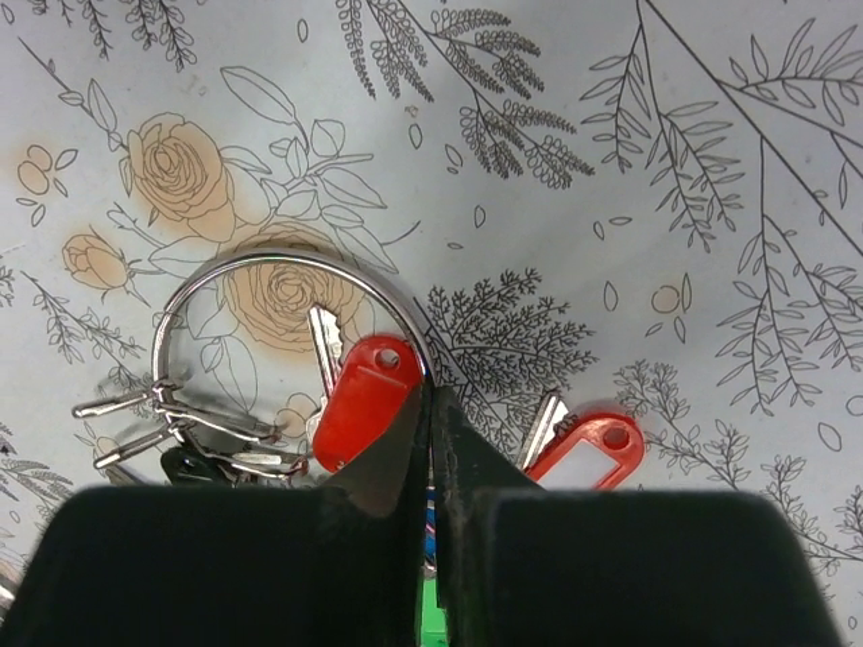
For the next grasp on the red tag located at (379,376), shift left or shift right? Left
